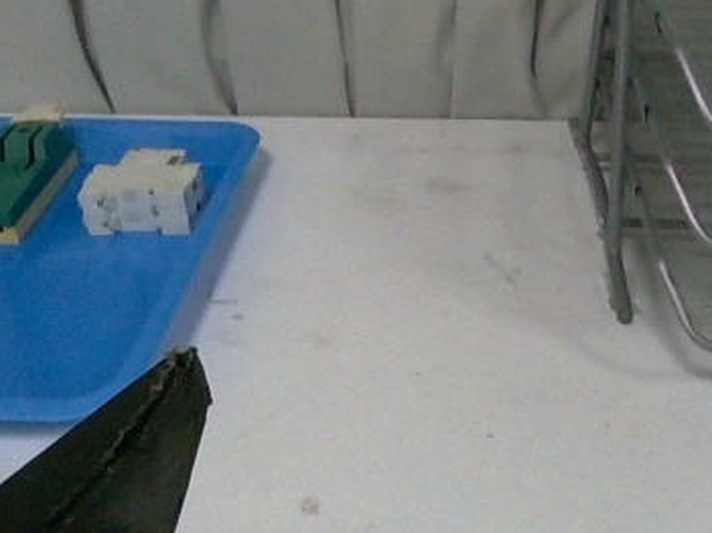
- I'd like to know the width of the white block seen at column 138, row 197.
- 0.08 m.
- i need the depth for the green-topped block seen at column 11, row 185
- 0.58 m.
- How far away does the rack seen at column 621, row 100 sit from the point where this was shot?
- 0.51 m.
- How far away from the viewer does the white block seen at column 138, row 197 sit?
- 0.57 m.
